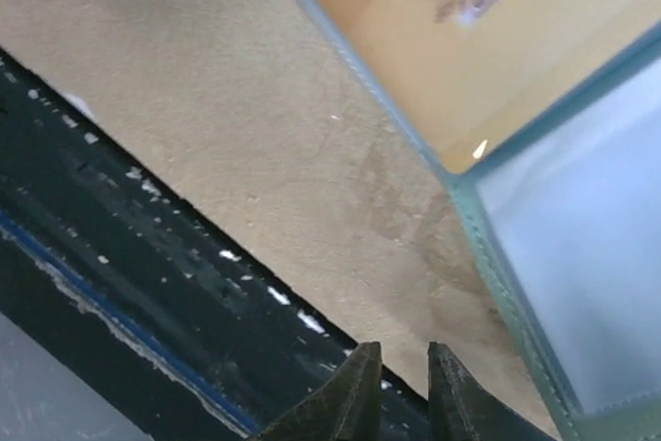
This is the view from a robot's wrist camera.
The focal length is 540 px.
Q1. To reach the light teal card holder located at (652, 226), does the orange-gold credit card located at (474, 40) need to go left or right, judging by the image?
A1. right

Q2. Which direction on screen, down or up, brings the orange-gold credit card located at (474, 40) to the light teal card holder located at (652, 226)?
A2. down

